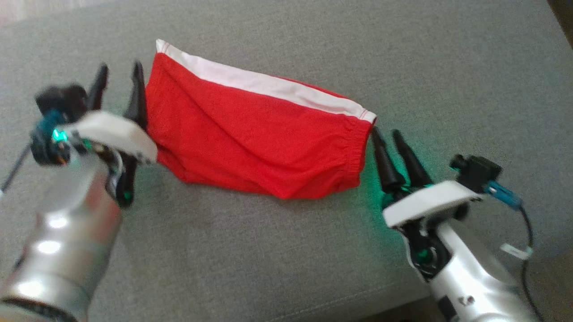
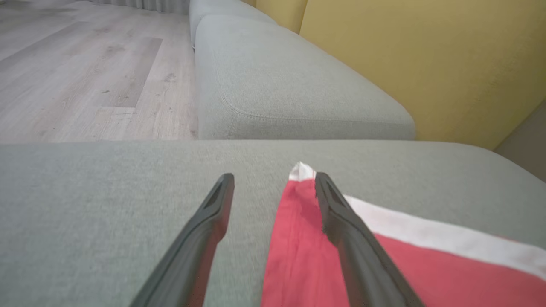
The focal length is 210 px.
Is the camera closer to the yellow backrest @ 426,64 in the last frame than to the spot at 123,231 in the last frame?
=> no
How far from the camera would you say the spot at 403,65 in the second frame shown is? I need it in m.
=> 0.654 metres
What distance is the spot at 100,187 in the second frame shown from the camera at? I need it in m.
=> 0.161 metres
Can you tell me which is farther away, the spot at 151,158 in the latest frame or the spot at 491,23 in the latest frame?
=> the spot at 491,23 in the latest frame
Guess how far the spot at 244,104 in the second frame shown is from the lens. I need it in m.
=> 0.413 metres
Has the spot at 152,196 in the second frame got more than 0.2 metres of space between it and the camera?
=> no
